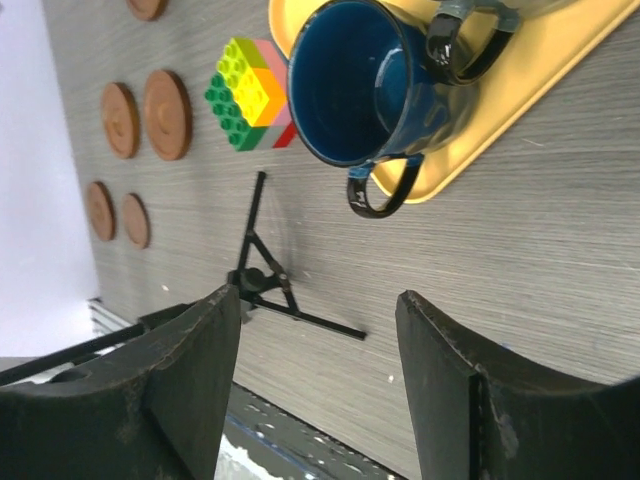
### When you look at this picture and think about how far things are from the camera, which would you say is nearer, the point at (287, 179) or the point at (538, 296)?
The point at (538, 296) is closer.

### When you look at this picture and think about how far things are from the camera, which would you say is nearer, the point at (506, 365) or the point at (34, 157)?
The point at (506, 365) is closer.

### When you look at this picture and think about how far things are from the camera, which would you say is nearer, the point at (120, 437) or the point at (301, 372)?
The point at (120, 437) is closer.

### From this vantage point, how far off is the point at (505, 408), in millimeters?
Roughly 59 millimeters.

